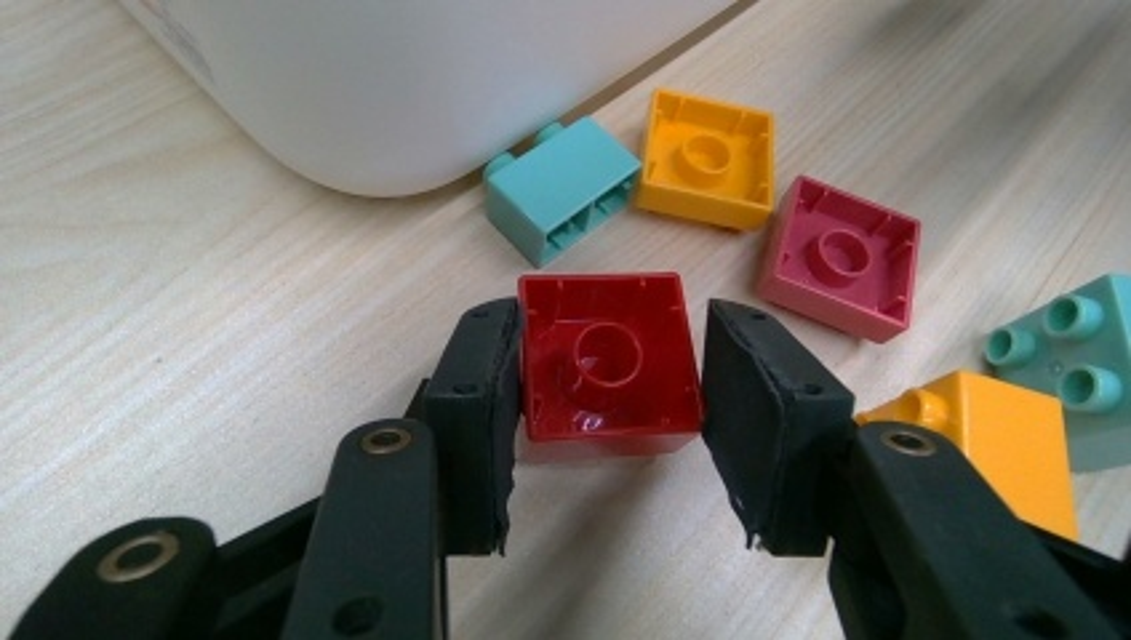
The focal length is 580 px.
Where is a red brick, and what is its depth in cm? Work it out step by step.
Pixel: (609, 356)
Endpoints: (608, 276), (611, 442)
Size in pixels = sqrt((611 - 608)^2 + (442 - 276)^2) = 166 px
True size: about 2.7 cm
Distance from the camera = focal length * true size / size in pixels = 580 * 2.7 / 166 = 9.4 cm
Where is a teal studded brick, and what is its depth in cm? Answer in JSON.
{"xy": [1081, 364], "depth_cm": 11.7}
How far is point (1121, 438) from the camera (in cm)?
11.1
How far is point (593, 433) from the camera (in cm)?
9.0
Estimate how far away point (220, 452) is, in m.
0.111
